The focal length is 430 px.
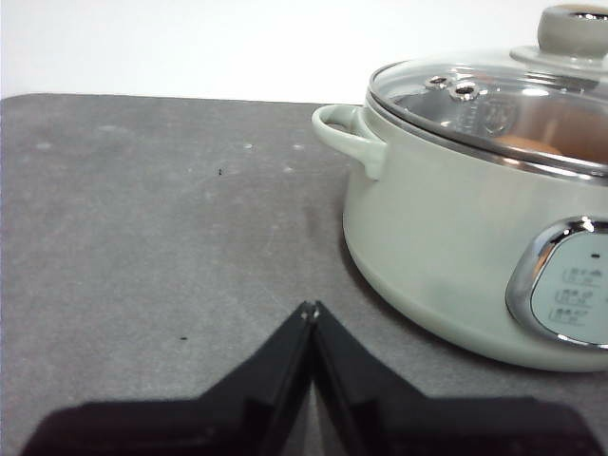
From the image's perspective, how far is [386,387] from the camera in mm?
82

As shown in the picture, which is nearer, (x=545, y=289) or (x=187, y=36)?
(x=545, y=289)

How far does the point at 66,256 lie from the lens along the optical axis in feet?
1.125

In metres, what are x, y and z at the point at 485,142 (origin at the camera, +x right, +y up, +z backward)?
(0.084, 0.042, -0.208)

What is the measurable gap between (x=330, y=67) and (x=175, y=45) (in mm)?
248

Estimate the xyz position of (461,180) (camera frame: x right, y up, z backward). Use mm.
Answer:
(76, 25, -218)

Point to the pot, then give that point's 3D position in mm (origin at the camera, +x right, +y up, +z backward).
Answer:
(446, 238), at (74, -6, -234)

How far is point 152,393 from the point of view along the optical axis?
24.4 centimetres

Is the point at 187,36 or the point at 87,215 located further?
the point at 187,36

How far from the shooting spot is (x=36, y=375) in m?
0.249

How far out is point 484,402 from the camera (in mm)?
57

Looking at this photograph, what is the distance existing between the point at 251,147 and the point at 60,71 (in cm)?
36.8

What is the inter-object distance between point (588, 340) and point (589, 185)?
8.4 cm

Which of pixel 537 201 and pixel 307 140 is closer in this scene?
pixel 537 201

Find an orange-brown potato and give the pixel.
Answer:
(527,144)

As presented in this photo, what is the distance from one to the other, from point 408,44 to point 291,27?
0.634 ft

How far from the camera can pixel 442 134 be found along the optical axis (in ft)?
0.726

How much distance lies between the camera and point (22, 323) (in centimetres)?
28.1

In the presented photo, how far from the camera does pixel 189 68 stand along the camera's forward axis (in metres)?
0.697
